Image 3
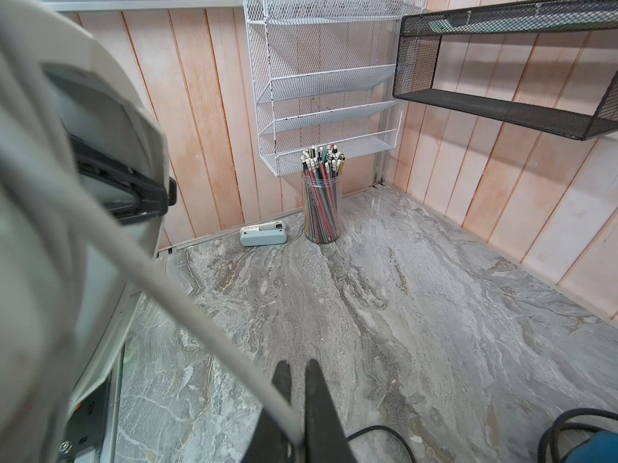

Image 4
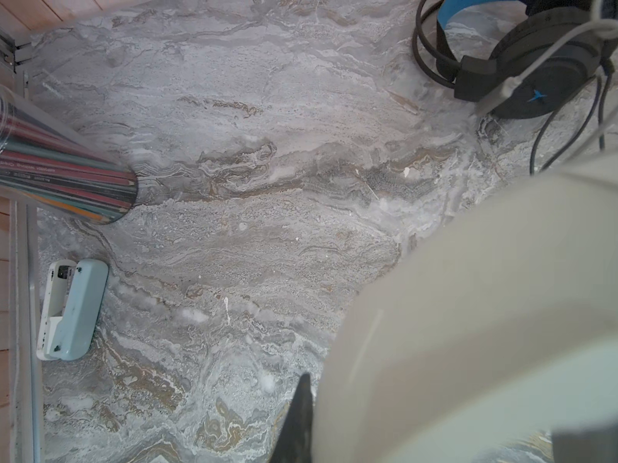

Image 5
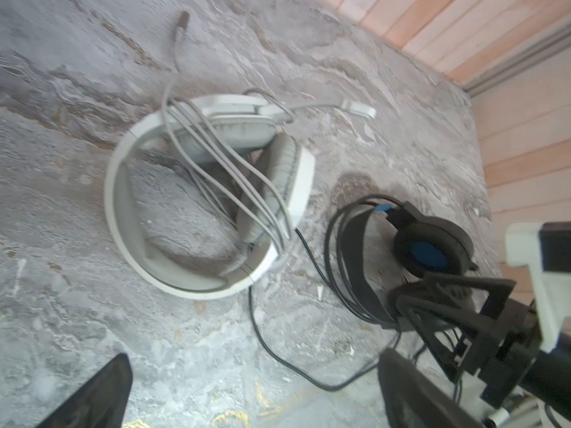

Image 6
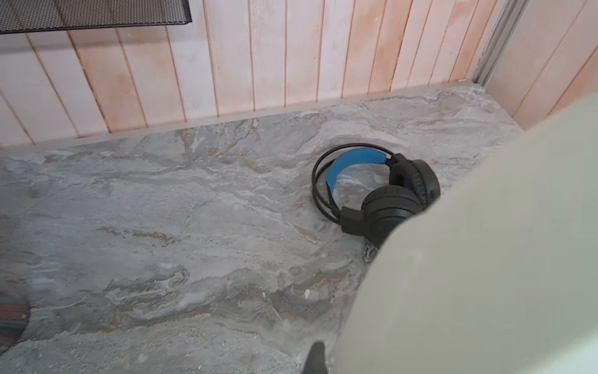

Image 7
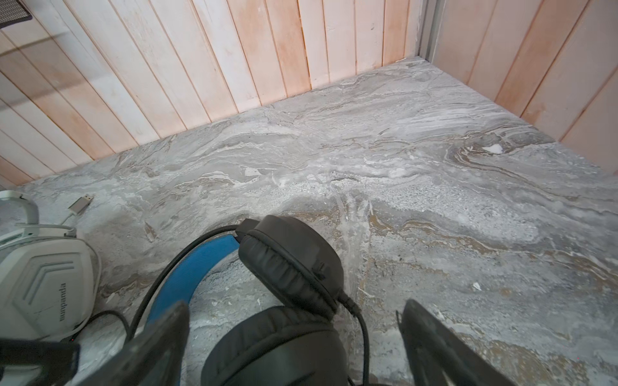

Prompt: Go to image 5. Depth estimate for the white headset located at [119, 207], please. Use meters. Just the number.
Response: 0.200

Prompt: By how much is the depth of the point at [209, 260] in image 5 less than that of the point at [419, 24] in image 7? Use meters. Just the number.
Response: 0.213

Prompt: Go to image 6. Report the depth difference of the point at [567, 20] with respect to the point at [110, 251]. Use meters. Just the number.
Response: 0.110

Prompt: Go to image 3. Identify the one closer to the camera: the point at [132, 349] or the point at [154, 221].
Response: point at [154, 221]

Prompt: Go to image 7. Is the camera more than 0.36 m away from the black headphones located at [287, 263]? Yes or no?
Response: no

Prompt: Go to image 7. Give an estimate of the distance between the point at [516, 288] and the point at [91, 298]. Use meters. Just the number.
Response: 0.467

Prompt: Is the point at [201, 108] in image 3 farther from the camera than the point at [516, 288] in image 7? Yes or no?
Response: yes

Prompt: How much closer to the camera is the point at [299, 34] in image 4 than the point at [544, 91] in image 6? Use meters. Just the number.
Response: 0.362

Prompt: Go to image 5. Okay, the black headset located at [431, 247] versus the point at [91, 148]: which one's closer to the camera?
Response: point at [91, 148]

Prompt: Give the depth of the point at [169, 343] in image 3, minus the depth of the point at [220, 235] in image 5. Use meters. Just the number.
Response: 0.114

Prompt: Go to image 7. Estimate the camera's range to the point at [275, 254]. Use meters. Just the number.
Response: 0.163

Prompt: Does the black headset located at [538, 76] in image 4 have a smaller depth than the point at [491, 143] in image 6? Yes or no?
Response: yes

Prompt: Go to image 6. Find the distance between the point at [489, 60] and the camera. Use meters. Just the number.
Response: 0.856

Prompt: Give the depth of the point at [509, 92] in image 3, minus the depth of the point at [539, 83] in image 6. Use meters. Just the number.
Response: -0.256

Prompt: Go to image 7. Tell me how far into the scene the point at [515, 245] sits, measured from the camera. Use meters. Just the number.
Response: 0.216

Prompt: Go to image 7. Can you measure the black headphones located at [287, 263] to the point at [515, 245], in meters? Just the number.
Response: 0.234

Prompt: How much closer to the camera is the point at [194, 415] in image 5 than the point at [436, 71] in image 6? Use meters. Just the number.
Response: 0.622

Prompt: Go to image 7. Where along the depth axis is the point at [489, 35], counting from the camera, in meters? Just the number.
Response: 0.387

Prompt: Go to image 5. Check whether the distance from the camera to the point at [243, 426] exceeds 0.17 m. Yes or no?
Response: yes

